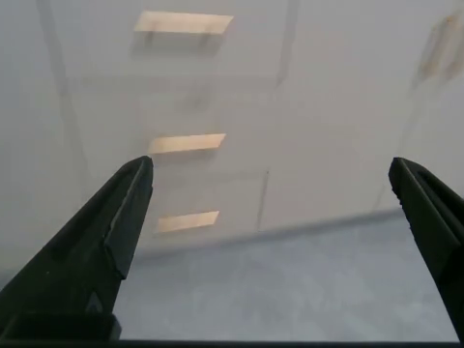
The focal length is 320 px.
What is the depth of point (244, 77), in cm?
58.0
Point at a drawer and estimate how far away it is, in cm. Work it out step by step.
Location: (106, 49)
Edges: (59, 39), (282, 39)
Size in the image = 282 − 59 = 223 px
Physical size ≈ 35.4 cm
Distance from the camera = focal length × physical size / size in the image = 320 × 35.4 / 223 = 50.8 cm
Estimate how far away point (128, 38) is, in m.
0.482
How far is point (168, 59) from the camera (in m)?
0.520
